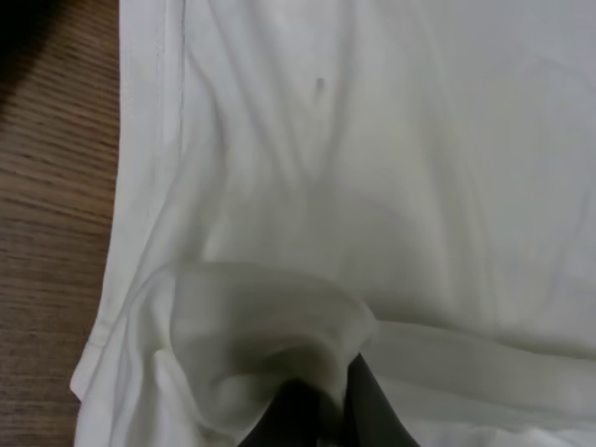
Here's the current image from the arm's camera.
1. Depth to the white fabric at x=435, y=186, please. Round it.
about 0.18m
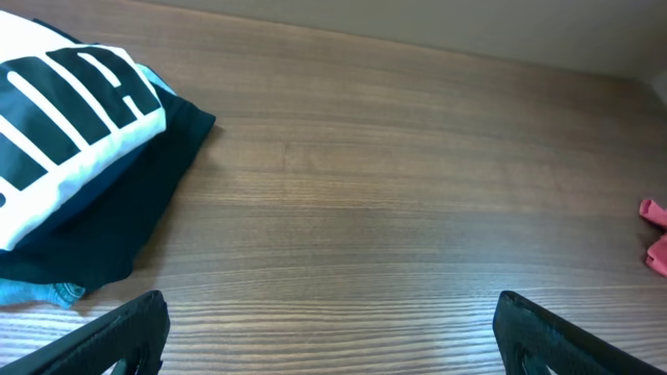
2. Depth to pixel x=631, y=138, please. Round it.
about 0.72m
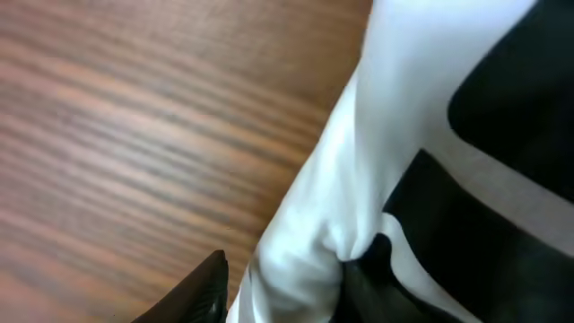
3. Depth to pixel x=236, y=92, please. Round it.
about 0.09m
